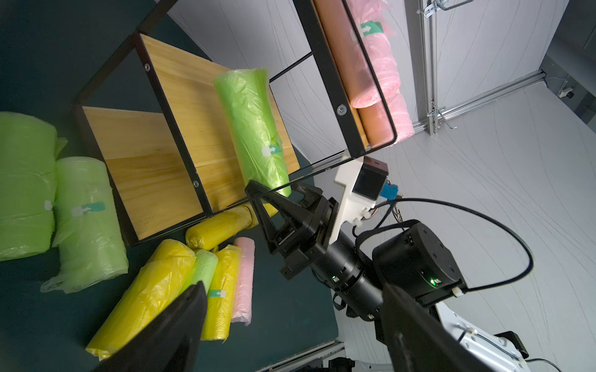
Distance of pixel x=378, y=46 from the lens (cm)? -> 17
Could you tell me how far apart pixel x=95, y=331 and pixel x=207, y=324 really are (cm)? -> 14
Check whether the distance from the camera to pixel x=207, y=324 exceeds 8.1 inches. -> Yes.
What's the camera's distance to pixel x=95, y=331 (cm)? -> 25
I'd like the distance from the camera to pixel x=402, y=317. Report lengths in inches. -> 3
